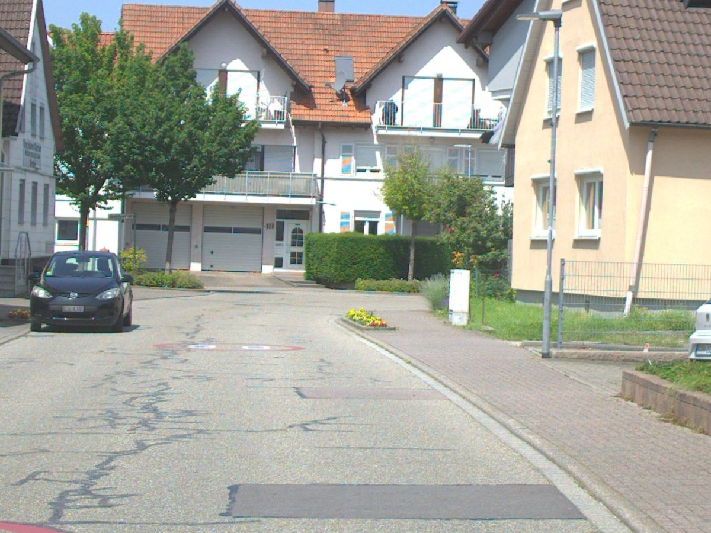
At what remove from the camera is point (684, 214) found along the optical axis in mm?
41666

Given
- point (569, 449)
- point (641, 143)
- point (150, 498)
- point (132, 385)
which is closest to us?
point (150, 498)

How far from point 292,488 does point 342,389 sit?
347 inches

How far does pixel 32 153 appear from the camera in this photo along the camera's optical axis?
185ft

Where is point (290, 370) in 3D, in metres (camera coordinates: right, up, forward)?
(-0.82, -1.30, 25.63)

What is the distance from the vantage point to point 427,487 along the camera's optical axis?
1319 centimetres

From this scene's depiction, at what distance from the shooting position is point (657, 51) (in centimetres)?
4235

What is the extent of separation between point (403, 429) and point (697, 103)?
2544 centimetres

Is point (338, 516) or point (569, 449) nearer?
point (338, 516)

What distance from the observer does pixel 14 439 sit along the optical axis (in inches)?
636

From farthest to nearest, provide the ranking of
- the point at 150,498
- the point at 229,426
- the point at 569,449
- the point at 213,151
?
the point at 213,151 → the point at 229,426 → the point at 569,449 → the point at 150,498

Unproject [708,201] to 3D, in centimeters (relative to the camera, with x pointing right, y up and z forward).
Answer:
(724, 132, 4184)

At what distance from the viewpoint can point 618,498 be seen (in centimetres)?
1227

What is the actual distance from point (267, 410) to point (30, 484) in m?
6.18

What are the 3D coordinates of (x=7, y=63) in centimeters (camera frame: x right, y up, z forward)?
(-905, 526, 5261)

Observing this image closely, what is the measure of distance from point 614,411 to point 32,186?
39.1 m

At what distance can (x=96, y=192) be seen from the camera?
66.9m

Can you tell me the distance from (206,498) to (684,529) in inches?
122

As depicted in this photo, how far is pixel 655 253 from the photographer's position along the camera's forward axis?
4141 cm

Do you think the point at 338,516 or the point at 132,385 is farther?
the point at 132,385

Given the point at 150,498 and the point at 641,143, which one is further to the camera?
the point at 641,143

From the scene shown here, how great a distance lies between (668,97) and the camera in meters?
41.5

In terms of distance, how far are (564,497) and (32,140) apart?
45.1 meters
